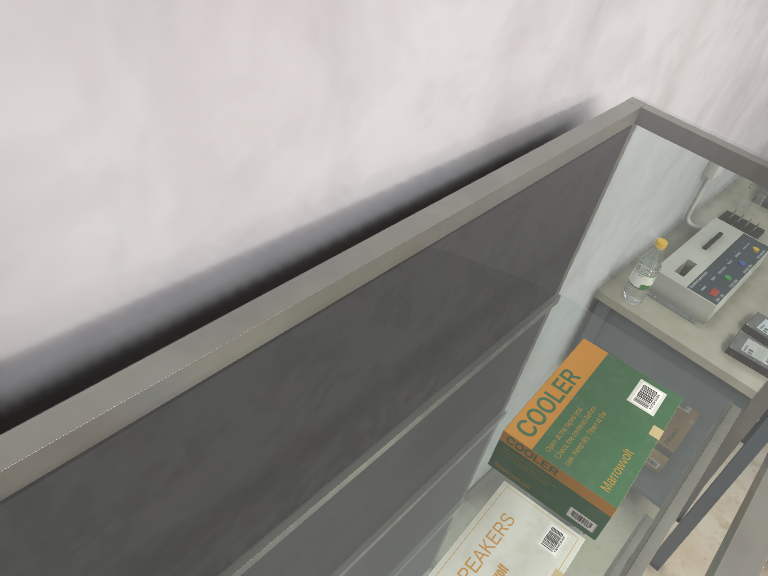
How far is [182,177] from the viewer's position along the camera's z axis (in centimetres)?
64.6

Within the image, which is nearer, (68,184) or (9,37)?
(9,37)

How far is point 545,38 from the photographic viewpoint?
101.4 cm

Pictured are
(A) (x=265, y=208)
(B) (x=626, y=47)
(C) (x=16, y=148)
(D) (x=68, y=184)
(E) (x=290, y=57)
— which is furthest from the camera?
(B) (x=626, y=47)

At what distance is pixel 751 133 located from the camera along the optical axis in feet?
8.57

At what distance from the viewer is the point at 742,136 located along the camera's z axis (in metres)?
2.52

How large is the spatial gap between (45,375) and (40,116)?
0.26m

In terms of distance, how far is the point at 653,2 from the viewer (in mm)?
1234

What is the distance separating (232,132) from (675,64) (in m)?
1.18

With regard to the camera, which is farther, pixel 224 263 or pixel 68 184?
pixel 224 263

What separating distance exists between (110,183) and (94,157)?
3.1 cm

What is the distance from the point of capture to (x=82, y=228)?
1.951ft

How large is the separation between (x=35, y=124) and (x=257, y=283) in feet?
1.14

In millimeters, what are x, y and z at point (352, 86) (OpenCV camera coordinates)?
(-33, -211, 754)

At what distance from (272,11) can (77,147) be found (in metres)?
0.20

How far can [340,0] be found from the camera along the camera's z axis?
66.9cm

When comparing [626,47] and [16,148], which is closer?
[16,148]

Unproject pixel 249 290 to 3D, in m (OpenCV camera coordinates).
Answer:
(-0.153, 0.003, 0.822)

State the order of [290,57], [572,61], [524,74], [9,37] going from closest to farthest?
[9,37], [290,57], [524,74], [572,61]

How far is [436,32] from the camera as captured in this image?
811mm

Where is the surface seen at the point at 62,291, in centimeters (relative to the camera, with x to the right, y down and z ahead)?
(-27.5, 0.3, 61.7)

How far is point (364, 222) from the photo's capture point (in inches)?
36.51

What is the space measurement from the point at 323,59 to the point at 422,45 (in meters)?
0.16
